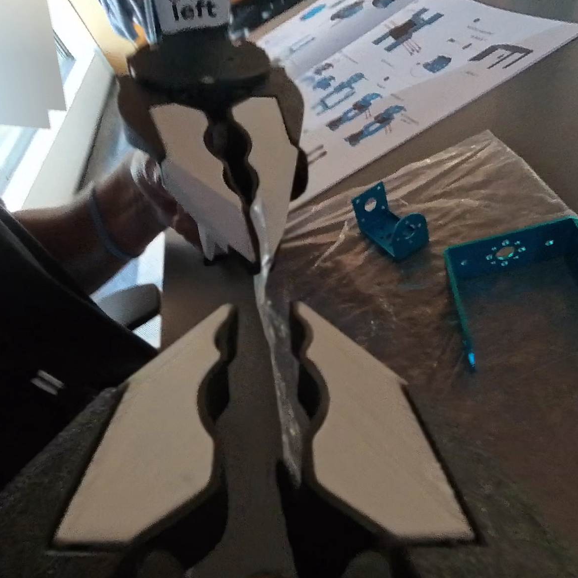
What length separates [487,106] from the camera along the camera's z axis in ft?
1.044

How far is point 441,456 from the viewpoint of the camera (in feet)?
0.243

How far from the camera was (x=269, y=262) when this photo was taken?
15.9 cm

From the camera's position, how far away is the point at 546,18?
0.362m

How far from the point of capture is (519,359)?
0.182 meters

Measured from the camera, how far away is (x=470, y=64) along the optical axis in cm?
36.5

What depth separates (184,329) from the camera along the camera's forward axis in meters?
0.286

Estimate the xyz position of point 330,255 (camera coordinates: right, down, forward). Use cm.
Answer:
(2.7, -1.9, 27.6)

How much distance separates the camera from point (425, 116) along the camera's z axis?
0.341 metres

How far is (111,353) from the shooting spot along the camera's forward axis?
0.276 meters

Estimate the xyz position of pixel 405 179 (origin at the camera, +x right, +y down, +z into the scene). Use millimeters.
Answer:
(80, -72, 298)

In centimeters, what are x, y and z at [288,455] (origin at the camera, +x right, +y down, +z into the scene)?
(0.0, 8.5, 19.0)
